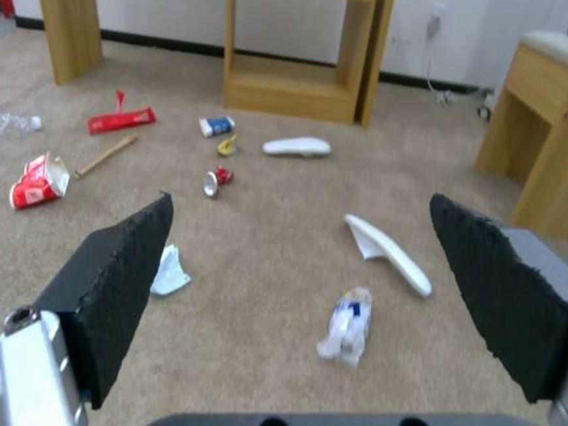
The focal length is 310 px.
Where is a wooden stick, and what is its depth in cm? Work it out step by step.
Position in the image: (130, 139)
Endpoints: (75, 176), (135, 135)
Size in the image = sqrt((135 - 75)^2 + (176 - 135)^2) = 73 px
True size ≈ 22.6 cm
Distance from the camera = focal length * true size / size in the image = 310 * 22.6 / 73 = 96.0 cm
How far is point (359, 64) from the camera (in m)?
1.296
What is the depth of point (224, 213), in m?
0.857
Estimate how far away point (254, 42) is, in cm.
183.7
